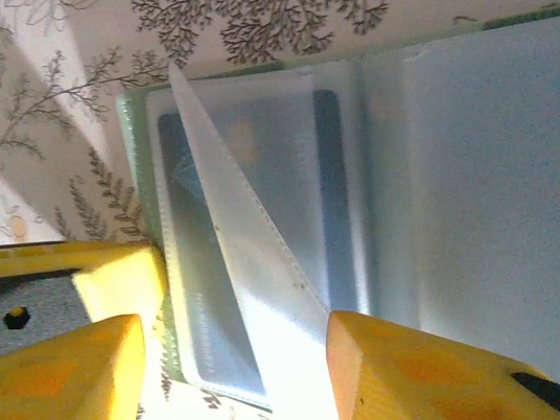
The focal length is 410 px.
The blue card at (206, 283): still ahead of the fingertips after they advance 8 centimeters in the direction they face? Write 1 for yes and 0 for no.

0

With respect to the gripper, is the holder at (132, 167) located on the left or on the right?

Left.

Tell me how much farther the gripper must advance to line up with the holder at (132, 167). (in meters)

0.065 meters.

